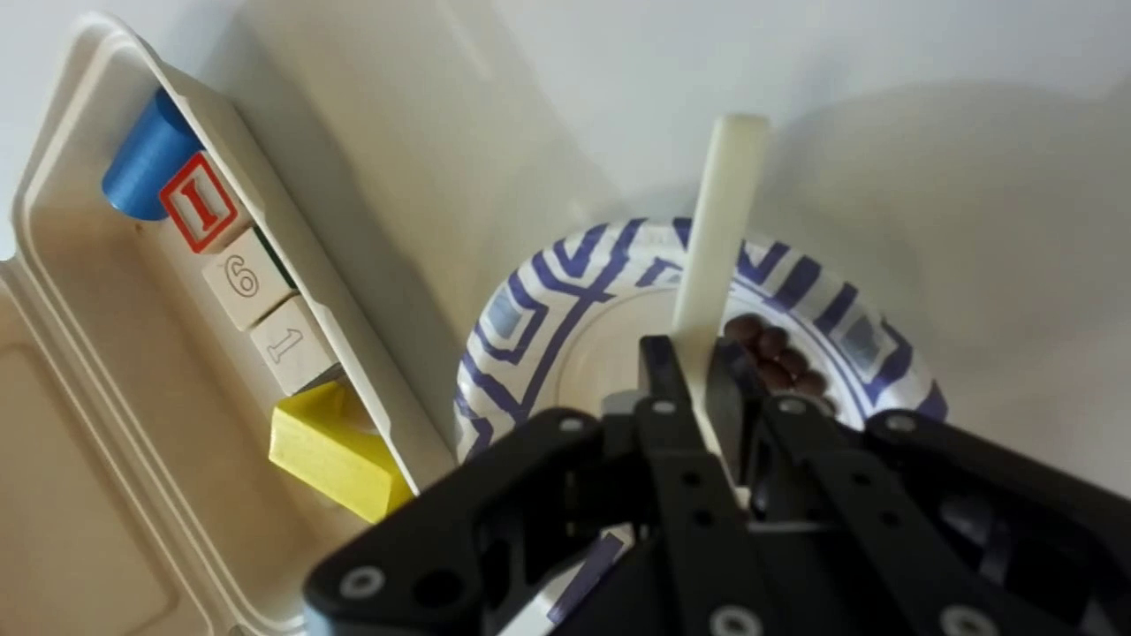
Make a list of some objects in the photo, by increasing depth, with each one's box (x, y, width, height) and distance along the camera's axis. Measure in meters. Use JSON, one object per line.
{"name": "brown bean", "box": [793, 370, 35, 27], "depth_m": 0.188}
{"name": "brown bean", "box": [778, 348, 31, 28], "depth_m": 0.189}
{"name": "brown bean", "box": [755, 327, 33, 33], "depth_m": 0.190}
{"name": "patterned paper bowl", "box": [454, 218, 493, 402], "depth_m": 0.209}
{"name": "wooden letter block", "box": [251, 296, 87, 99], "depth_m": 0.248}
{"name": "wooden letter block", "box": [202, 228, 91, 103], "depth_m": 0.251}
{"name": "wooden letter block", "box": [159, 151, 92, 103], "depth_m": 0.252}
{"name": "yellow plastic block", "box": [269, 382, 144, 141], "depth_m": 0.253}
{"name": "blue thread spool", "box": [102, 88, 100, 133], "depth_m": 0.261}
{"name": "white takeout container", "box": [0, 15, 454, 621], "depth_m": 0.304}

